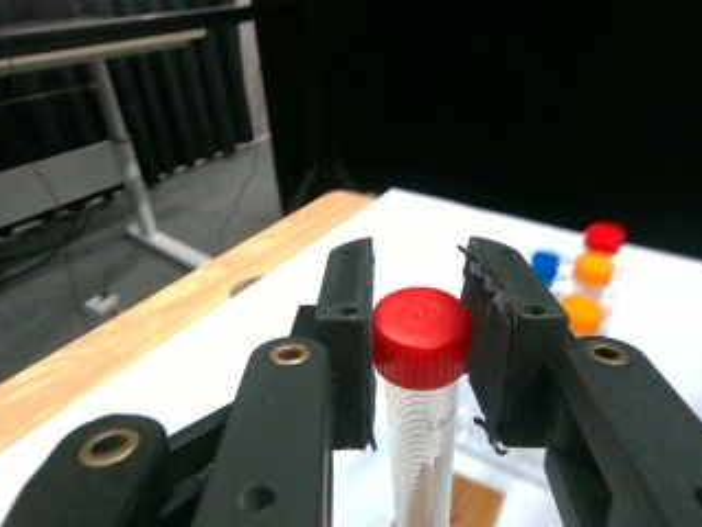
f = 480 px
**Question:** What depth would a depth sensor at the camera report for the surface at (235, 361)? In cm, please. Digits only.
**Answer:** 38.4

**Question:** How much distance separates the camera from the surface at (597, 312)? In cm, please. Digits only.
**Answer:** 22.5

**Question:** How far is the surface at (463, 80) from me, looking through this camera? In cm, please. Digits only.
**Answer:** 103.6

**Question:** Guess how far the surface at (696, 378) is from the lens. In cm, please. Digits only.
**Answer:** 33.6

